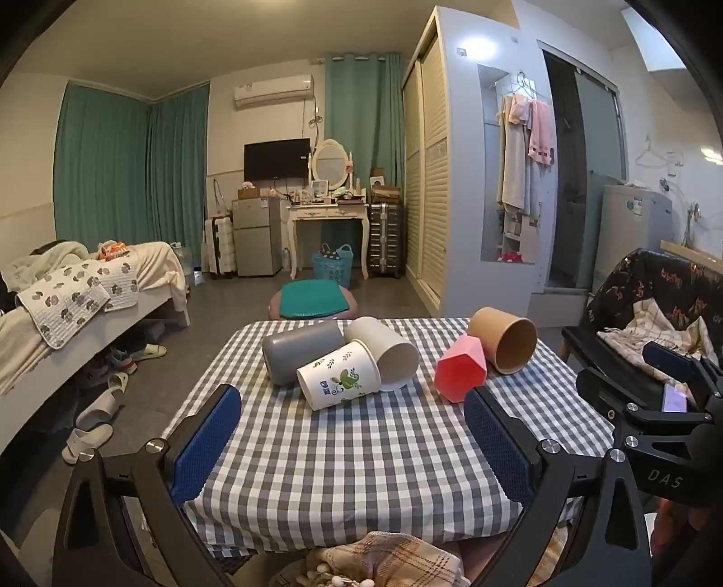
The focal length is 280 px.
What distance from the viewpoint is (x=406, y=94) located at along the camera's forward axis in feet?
7.230

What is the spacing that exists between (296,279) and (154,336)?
1.464 meters

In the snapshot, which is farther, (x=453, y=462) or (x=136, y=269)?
(x=136, y=269)

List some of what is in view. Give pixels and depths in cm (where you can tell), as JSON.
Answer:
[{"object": "plain white cup", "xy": [387, 352], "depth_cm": 32.6}, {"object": "pink faceted cup", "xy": [461, 370], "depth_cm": 30.5}, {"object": "checked table", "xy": [362, 461], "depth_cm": 24.3}, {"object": "grey cup", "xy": [301, 352], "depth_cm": 34.3}, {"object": "bed", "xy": [68, 307]}, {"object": "green cushion", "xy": [312, 300], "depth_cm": 79.1}]

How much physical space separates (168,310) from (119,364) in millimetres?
602

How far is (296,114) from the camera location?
8.031 feet

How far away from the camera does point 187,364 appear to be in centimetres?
126.4

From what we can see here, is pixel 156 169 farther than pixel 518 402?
Yes

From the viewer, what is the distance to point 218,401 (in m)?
0.093

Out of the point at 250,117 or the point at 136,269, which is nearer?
the point at 136,269

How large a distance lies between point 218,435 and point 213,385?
311 millimetres

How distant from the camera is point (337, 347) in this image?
35.8cm

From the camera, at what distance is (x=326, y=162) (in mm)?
2587

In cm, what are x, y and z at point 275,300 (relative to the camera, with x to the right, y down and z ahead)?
(-22.5, -2.4, 80.1)

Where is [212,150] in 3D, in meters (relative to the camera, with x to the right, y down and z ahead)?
(-1.664, -1.899, 2.616)

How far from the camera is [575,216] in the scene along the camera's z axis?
1.911 m

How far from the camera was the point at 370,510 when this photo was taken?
0.614 ft

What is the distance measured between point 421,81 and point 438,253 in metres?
1.485
